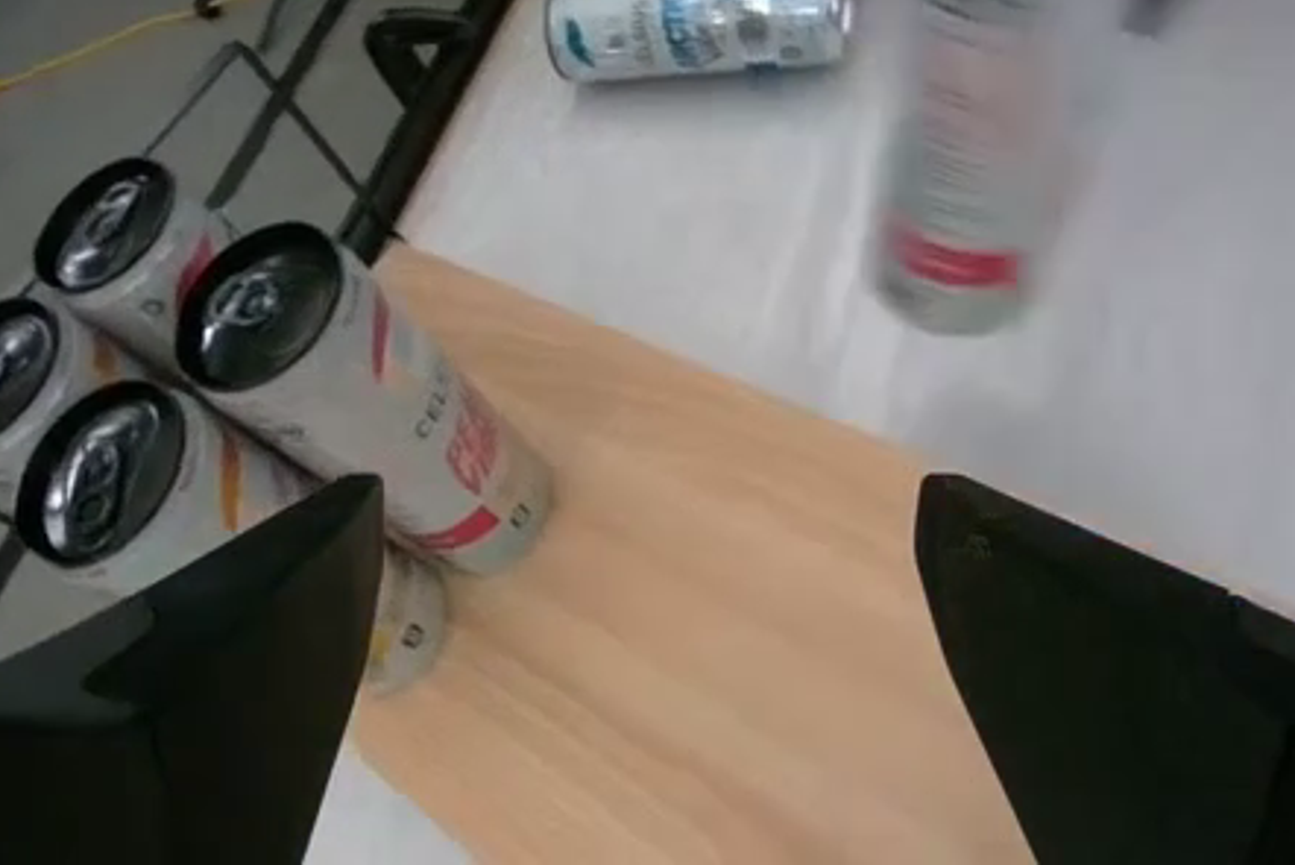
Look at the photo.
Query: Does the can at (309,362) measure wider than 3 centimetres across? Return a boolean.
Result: True
